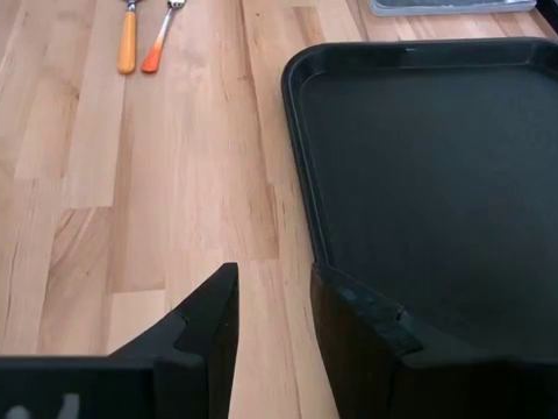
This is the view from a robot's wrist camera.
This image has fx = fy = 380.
The distance between the camera and the tray at (456, 192) comes out to 34.6 cm.
From the hand's current position, the tray at (456, 192) is to the right.
